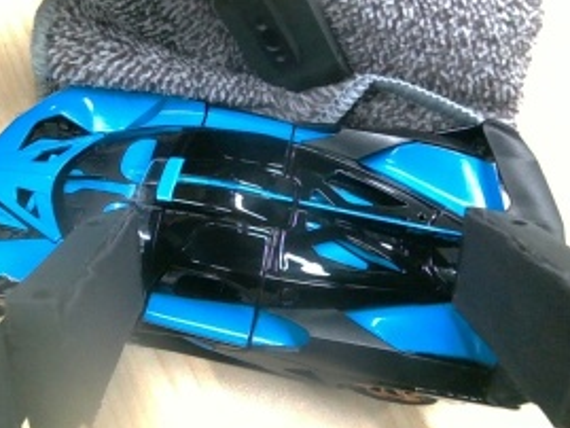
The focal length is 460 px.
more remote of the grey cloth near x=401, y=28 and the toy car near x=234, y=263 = grey cloth
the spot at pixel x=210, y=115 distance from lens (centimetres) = 12.3
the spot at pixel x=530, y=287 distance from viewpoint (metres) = 0.070
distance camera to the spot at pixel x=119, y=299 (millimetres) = 79
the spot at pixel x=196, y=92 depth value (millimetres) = 127
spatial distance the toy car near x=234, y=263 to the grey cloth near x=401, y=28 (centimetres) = 7.9
